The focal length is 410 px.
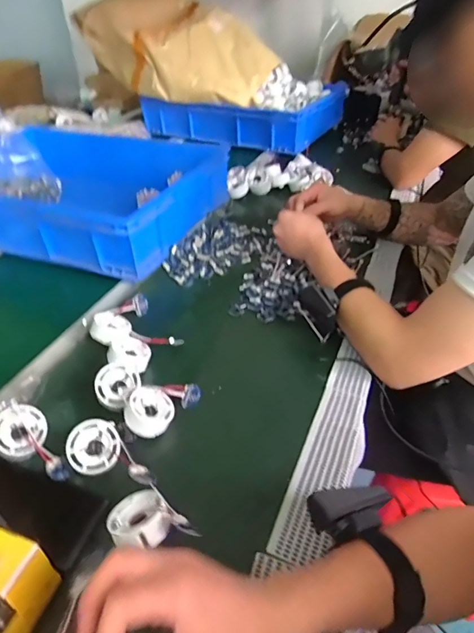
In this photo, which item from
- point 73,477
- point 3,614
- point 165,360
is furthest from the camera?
point 165,360

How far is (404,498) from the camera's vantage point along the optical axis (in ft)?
2.454

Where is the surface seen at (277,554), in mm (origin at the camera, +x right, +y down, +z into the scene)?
(39, 226, 392)

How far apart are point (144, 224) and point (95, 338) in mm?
222

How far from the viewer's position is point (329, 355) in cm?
58.9

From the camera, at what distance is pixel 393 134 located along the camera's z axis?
4.134 ft

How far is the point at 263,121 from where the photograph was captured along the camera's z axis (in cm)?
119.0

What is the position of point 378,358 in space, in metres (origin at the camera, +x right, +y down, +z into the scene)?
(0.189, 0.055, 0.550)

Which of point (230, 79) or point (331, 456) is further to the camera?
point (230, 79)

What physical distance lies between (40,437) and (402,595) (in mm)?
394

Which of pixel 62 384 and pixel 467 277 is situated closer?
pixel 467 277

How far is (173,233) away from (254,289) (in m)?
0.219

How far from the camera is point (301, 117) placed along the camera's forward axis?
1178 millimetres

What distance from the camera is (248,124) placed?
1.220 meters

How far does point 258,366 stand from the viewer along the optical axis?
0.582 m

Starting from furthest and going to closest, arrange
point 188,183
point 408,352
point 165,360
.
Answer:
point 188,183 → point 165,360 → point 408,352

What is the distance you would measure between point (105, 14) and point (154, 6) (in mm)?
239

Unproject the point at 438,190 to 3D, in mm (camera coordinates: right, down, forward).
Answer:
(610, -379, 1244)

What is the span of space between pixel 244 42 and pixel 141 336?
122.0cm

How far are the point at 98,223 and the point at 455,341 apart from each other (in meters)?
0.547

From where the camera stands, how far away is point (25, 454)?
1.518 ft

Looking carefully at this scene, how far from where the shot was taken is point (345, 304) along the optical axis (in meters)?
0.584

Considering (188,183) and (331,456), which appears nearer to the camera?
(331,456)
